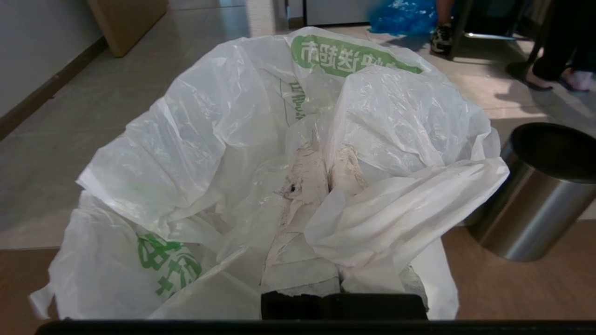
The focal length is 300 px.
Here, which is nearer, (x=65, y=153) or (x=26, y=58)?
(x=65, y=153)

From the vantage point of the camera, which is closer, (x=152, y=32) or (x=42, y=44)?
(x=42, y=44)

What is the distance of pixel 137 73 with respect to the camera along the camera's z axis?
1.780 meters

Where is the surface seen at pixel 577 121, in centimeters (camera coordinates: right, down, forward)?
(118.6, -20.5, 126.3)

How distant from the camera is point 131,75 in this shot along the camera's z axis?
1773 mm

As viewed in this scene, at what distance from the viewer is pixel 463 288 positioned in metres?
0.768

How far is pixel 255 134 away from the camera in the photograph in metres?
0.242

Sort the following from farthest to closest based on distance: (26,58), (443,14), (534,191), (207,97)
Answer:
1. (443,14)
2. (26,58)
3. (534,191)
4. (207,97)

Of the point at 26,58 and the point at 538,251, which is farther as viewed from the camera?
the point at 26,58

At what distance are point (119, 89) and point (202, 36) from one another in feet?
2.658

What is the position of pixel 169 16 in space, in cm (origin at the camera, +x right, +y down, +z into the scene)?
(-110.3, -131.7, 257.7)

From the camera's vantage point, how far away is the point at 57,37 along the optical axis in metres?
1.699

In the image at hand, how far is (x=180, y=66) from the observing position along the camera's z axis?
1.823 metres

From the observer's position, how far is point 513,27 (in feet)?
6.155

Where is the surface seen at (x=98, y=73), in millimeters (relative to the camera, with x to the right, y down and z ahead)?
(-1211, -586, 1816)

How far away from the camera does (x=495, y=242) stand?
0.821 meters

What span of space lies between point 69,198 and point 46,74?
99.0cm

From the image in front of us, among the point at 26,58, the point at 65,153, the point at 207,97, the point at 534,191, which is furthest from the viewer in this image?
the point at 26,58

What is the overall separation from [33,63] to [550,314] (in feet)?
7.565

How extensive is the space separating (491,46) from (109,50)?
8.286 feet

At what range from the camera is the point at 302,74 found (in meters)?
0.215

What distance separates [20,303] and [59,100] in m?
1.196

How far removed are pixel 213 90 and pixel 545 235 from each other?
0.887 meters
